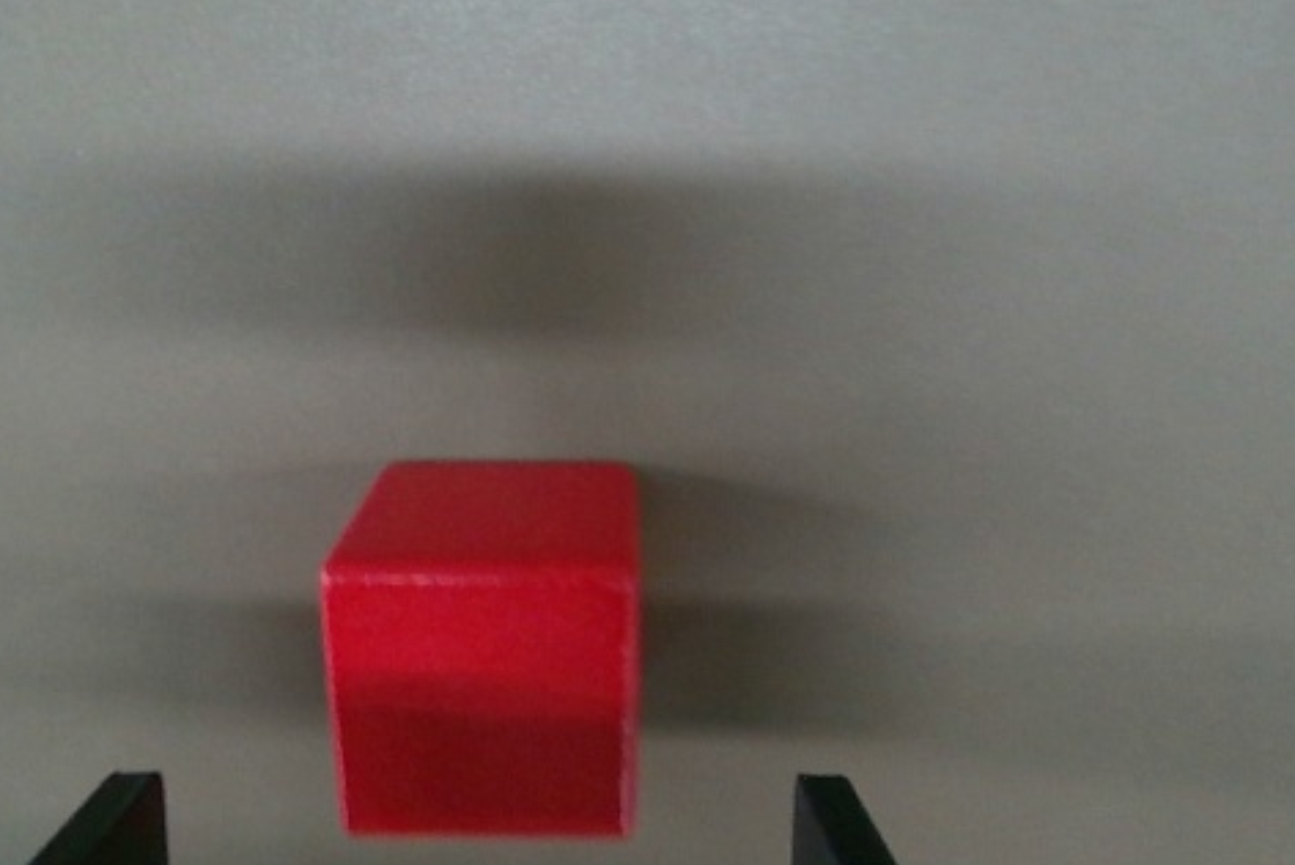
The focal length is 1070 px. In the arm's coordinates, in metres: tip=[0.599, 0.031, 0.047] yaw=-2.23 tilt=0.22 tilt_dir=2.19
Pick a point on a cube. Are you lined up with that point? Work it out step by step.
Cube: pixel (481, 578)
Where the gripper would land: (486, 777)
Error right in the picture ≈ 0.000 m
Error up in the picture ≈ 0.034 m
Picture right, in the arm's axes = (cos(yaw), sin(yaw)) = (cos(-2.23), sin(-2.23)) = (-0.612, -0.790)
Picture up, in the arm's axes = (-sin(yaw), cos(yaw)) = (0.790, -0.612)
Move = error right · picture right + error up · picture up = 0.000 · (-0.612, -0.790) + 0.034 · (0.790, -0.612) = (0.027, -0.021) m
New position = tip + move = (0.599, 0.031) + (0.027, -0.021) = (0.626, 0.010) m
Distance to move = √(0.027² + (-0.021)²) = 0.034 m
Lined up (within 0.02 m)? 0.034 ≥ 0.02, so no
